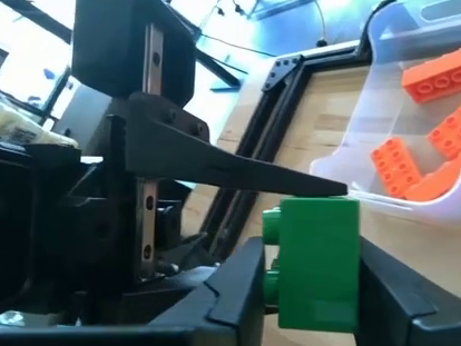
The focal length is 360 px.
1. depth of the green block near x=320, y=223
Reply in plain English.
Seen from the camera, the green block near x=320, y=223 lies at a depth of 85 millimeters.
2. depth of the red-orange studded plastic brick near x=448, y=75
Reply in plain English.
Seen from the camera, the red-orange studded plastic brick near x=448, y=75 lies at a depth of 351 millimeters.
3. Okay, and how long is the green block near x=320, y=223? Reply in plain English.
Measured along its longest side, the green block near x=320, y=223 is about 30 millimeters.
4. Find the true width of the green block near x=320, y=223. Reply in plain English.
The green block near x=320, y=223 is approximately 19 millimeters in width.
